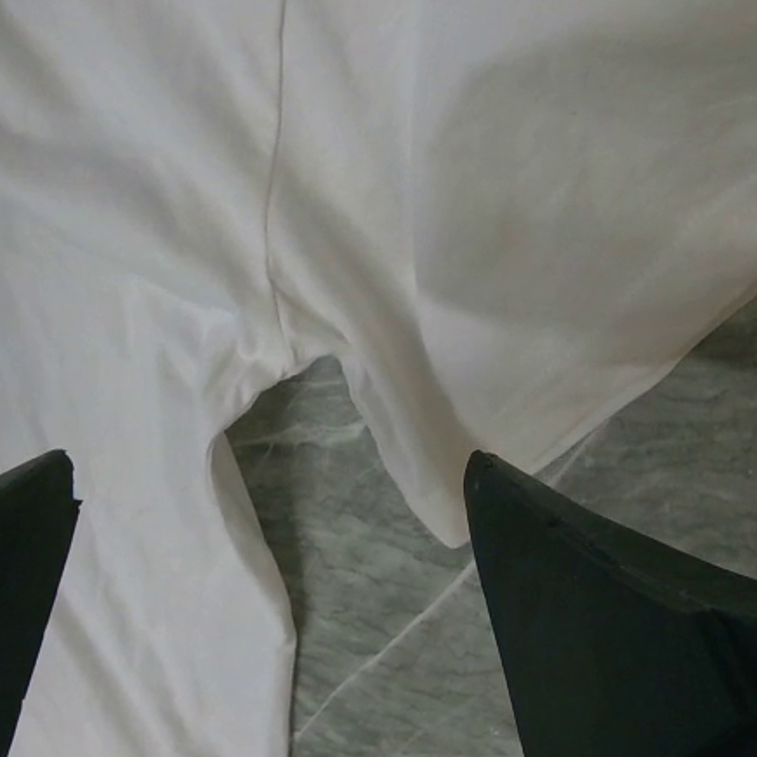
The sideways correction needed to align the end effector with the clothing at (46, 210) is 8.6 centimeters left.
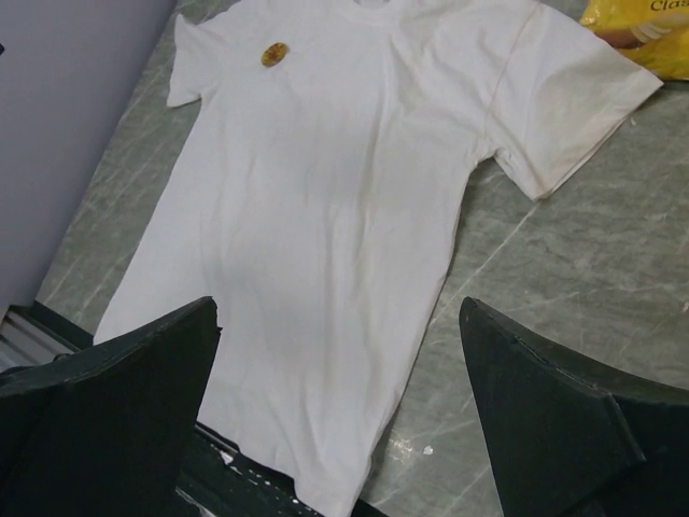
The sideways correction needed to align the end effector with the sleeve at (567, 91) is 22.2 centimeters right.
